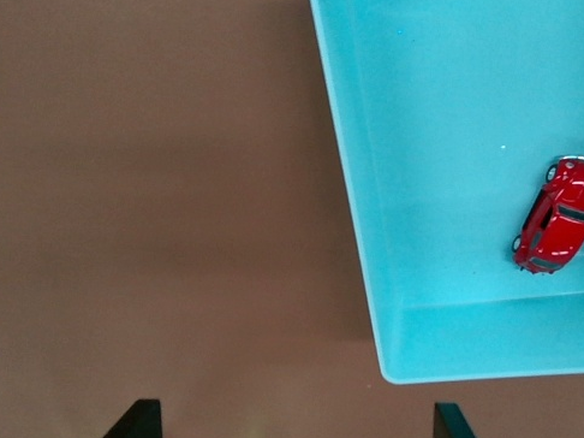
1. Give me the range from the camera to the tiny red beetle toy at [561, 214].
36.2 centimetres.
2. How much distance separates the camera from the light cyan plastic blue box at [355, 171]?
33.5 centimetres.
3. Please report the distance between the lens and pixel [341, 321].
48.7 centimetres.
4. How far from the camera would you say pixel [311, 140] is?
41.7 centimetres.
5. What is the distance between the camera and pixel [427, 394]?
50.2 centimetres.
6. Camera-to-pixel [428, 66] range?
37.1 centimetres.
